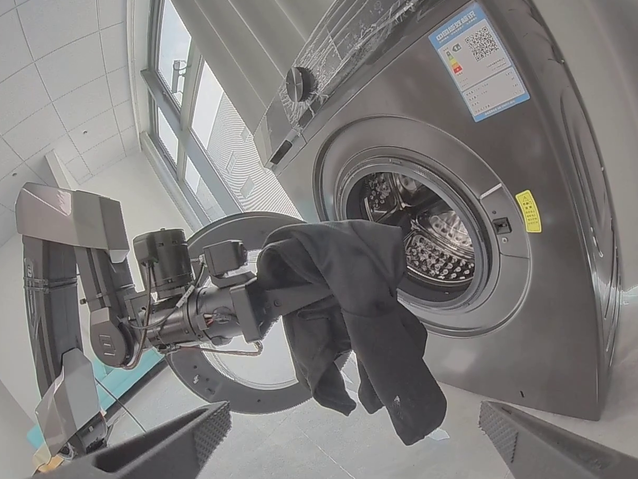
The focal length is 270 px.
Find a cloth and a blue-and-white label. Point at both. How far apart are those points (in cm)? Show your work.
Cloth: pixel (356, 257), depth ≈ 21.5 cm
Blue-and-white label: pixel (468, 44), depth ≈ 21.8 cm
Gap across the image ≈ 24.6 cm
Depth gap = 21.8 − 21.5 = 0.3 cm
Total distance = √(gap across the image² + depth gap²) = √(24.6² + 0.3²) = 24.6 cm
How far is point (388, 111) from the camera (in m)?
0.336
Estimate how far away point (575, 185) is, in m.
0.247
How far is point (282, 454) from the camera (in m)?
0.804
